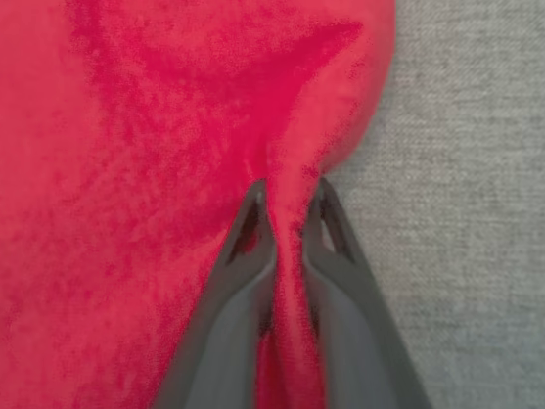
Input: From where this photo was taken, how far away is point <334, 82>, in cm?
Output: 10.4
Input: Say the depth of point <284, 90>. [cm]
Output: 11.2
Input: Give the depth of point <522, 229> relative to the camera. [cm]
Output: 10.1
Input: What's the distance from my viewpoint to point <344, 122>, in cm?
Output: 10.3
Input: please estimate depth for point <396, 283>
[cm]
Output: 10.4
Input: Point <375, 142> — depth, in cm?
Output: 10.8
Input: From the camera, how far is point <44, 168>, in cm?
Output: 11.5
